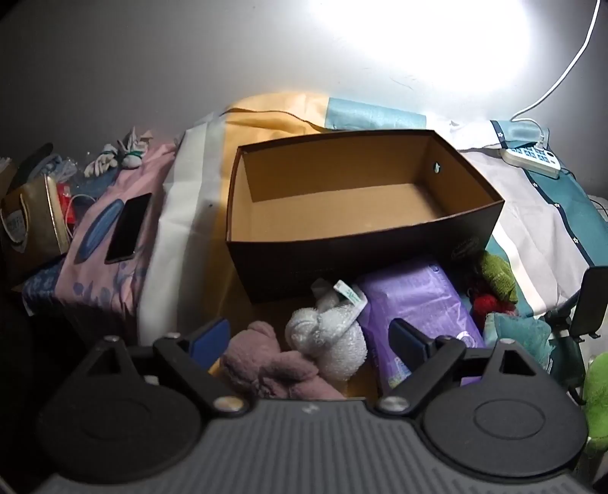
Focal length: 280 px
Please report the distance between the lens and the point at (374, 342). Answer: I'd estimate 25.0 cm.
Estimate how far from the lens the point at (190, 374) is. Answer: It's 6.9 cm away.
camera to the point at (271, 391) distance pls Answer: Its depth is about 21.9 cm.
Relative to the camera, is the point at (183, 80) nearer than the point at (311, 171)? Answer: No
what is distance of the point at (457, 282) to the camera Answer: 33.7 cm, roughly.
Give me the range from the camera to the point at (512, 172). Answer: 50.5 cm.
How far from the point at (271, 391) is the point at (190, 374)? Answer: approx 17.2 cm
